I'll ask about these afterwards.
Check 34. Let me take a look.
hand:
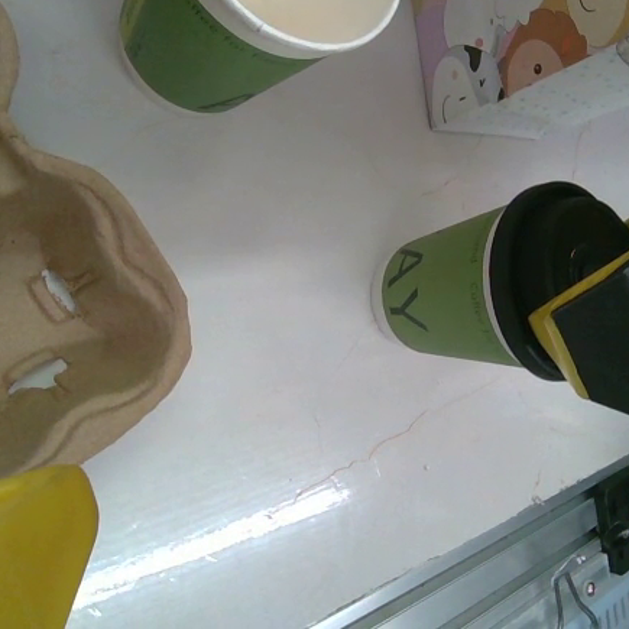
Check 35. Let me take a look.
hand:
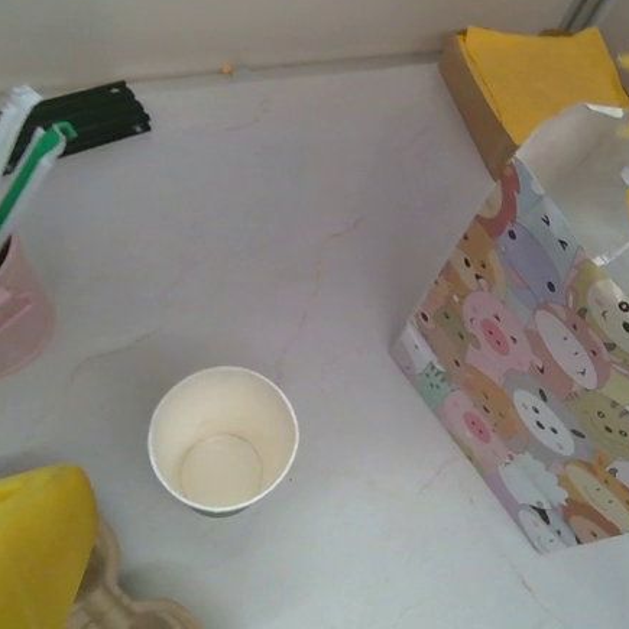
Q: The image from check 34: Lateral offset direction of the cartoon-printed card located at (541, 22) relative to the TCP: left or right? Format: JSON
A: {"result": "right"}
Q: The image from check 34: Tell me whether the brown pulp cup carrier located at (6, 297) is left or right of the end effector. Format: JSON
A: {"result": "left"}
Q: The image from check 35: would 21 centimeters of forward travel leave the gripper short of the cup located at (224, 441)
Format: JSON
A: {"result": true}
